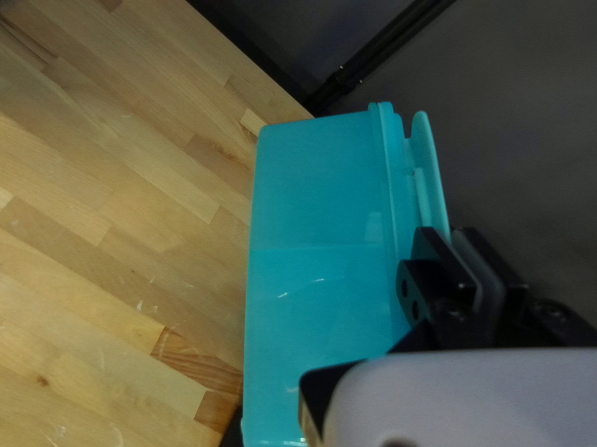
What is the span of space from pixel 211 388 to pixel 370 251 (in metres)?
0.27

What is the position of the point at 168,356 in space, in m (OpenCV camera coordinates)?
(-0.113, 0.116, 0.368)

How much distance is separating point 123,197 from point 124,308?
0.10 meters

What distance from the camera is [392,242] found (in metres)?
0.17

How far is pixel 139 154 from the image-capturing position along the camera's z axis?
41.6 cm

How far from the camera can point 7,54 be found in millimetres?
368

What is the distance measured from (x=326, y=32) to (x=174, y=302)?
49.6 cm

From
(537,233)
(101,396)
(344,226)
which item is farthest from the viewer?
(537,233)

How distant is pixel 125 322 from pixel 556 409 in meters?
0.34

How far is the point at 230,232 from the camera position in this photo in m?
0.45

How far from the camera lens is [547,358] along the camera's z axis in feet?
0.27

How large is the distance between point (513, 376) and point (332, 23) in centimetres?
67.8

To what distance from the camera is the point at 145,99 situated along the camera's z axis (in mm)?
443

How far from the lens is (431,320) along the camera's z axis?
0.373 ft

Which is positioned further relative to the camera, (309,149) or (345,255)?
(309,149)

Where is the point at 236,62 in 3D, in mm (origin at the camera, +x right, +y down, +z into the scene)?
(-79, -202, 544)

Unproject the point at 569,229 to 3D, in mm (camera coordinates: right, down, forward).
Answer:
(512, 11, 867)

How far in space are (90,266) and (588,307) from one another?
1.07 meters

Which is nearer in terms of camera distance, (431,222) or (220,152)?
(431,222)

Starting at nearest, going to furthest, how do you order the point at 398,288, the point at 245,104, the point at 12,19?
1. the point at 398,288
2. the point at 12,19
3. the point at 245,104

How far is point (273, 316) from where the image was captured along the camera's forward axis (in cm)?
16.7

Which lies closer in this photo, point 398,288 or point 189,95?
point 398,288

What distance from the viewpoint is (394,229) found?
0.559 feet
